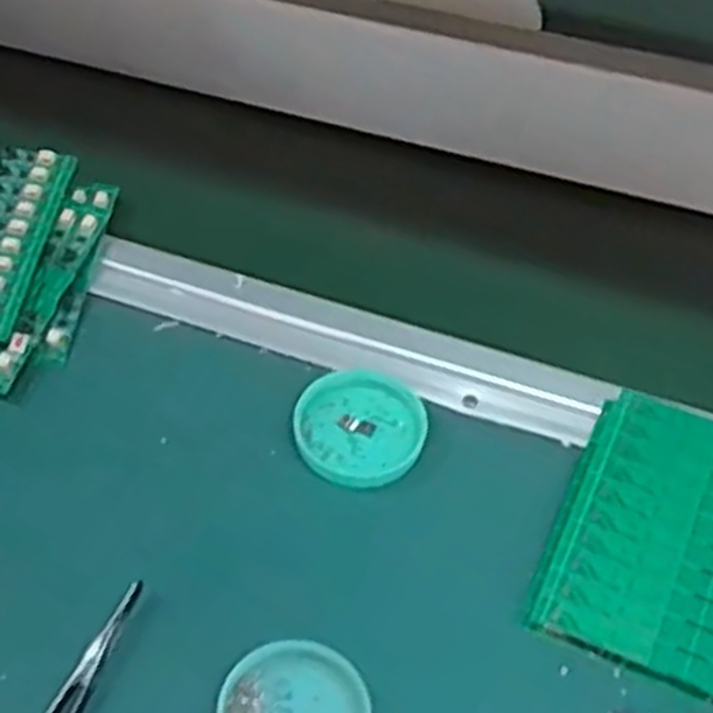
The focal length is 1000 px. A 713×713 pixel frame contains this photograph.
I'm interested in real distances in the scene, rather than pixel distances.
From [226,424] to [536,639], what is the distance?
0.636ft

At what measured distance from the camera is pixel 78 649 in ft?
1.395

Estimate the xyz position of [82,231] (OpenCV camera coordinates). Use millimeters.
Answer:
(-162, -73, 589)

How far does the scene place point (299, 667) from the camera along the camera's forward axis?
1.417 feet

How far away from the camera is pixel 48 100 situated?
32.73 inches

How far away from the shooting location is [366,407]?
532 millimetres

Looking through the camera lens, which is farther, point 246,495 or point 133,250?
point 133,250

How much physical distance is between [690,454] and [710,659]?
107mm

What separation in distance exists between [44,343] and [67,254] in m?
0.063

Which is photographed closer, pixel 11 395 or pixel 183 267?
pixel 11 395

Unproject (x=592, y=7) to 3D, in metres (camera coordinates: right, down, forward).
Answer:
(0.170, -0.252, 0.790)

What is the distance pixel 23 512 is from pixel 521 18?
1.701 ft

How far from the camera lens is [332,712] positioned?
1.385 feet

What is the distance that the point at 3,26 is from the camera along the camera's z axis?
0.790m

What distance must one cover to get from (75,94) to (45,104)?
0.088ft

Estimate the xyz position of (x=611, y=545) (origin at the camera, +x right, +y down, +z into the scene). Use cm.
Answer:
(11.8, 8.9, 47.2)

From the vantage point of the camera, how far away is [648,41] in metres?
0.810

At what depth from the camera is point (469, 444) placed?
523 mm

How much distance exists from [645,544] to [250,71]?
0.553 meters

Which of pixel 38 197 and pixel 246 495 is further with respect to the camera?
pixel 38 197

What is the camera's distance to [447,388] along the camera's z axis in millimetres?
550
